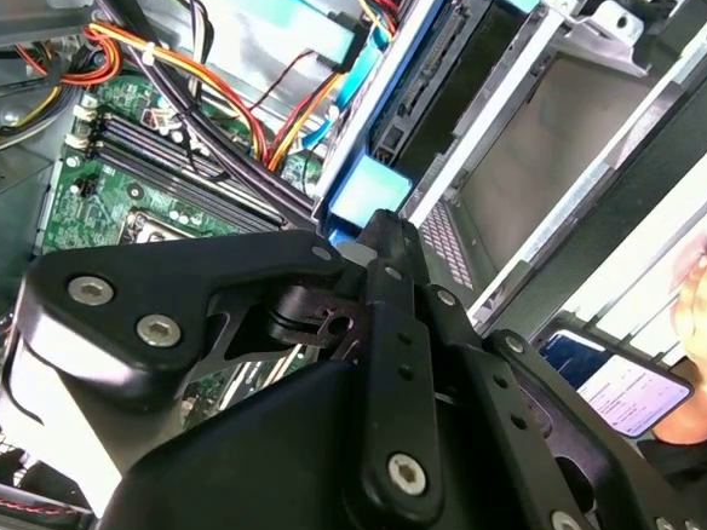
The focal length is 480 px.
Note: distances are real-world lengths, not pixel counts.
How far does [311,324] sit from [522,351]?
54mm

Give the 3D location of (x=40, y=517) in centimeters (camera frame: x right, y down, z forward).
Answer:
(-18.5, 14.9, 27.9)

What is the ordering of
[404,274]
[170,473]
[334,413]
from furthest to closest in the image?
[404,274] > [334,413] > [170,473]

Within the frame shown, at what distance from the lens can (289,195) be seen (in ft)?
0.848

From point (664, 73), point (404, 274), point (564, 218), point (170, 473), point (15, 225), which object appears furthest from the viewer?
point (15, 225)

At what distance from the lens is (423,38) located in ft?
0.551

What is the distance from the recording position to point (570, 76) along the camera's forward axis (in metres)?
0.253

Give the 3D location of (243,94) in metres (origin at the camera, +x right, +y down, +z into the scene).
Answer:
(-0.072, -0.113, 0.318)

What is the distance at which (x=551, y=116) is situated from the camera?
0.258m

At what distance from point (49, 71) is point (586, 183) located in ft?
0.886

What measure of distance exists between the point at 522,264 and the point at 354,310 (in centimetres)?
9.9

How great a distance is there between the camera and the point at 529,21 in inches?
6.21

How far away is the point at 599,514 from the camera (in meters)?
0.090

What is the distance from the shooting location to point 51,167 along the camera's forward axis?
0.333m

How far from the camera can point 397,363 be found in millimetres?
85

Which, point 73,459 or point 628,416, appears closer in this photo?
point 73,459

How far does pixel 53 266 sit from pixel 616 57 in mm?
183

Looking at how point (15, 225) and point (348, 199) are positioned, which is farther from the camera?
point (15, 225)

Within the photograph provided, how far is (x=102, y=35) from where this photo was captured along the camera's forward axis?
0.225m

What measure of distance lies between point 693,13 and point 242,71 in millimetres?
247

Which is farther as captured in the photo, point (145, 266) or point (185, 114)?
point (185, 114)

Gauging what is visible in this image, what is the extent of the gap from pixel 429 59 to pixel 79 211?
0.286m

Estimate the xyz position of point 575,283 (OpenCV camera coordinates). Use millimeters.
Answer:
(85, 7, 182)
